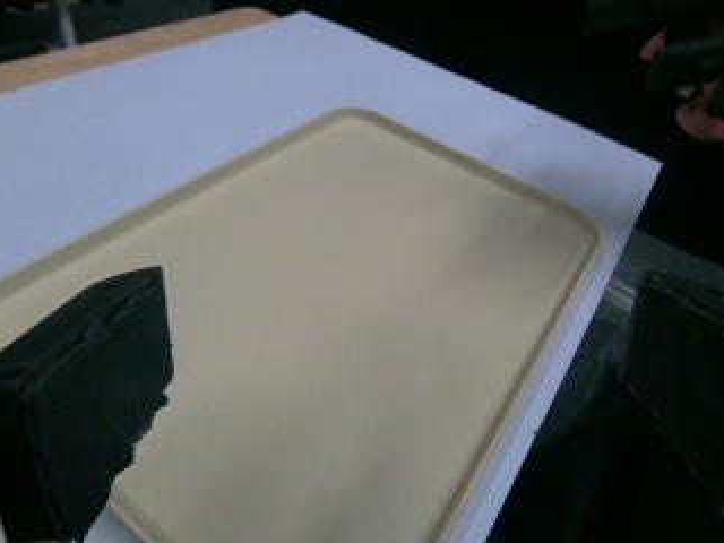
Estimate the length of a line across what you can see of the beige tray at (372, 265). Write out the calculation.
Actual size ~ 26.9 cm
Opposite edges: (92, 236), (493, 442)
Size in the image = sqrt((493 - 92)**2 + (442 - 236)**2) = 451 px
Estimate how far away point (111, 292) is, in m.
0.078
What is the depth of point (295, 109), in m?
0.488
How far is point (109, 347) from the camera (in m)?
0.071
